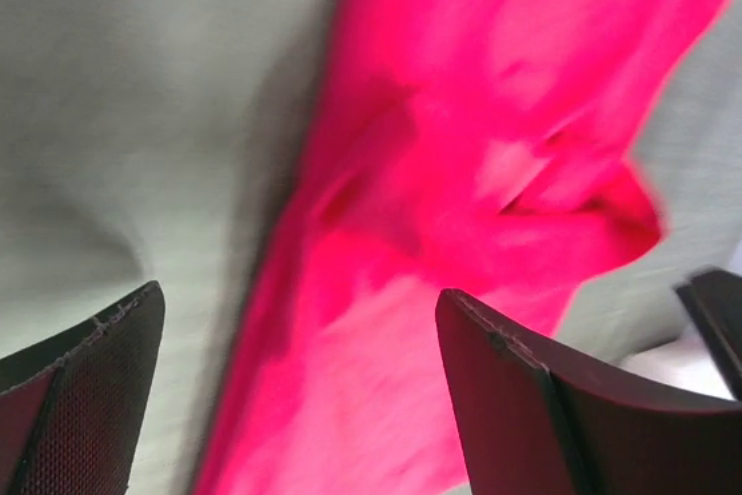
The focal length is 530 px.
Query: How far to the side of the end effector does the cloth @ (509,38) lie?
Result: 7.2cm to the right.
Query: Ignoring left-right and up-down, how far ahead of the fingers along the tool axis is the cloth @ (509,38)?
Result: 8.7cm.
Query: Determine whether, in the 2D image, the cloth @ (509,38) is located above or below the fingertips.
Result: Above.
